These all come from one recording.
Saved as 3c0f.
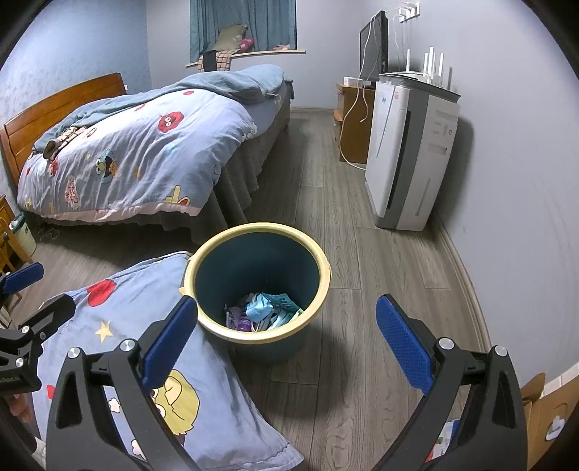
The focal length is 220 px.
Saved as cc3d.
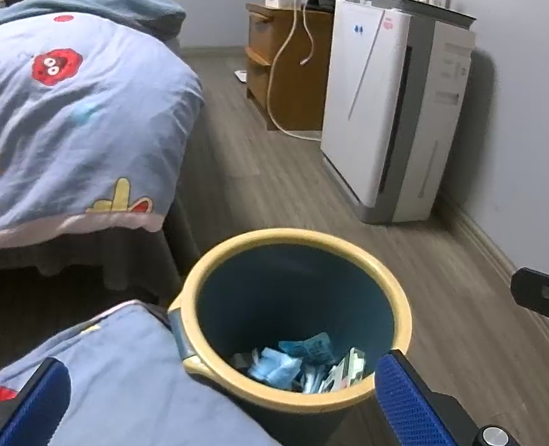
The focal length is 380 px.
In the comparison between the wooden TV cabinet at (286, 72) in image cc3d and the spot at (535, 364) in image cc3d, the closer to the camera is the spot at (535, 364) in image cc3d.
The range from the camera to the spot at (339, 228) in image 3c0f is 86.8 centimeters.
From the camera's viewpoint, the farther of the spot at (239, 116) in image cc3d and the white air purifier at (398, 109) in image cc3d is the spot at (239, 116) in image cc3d.
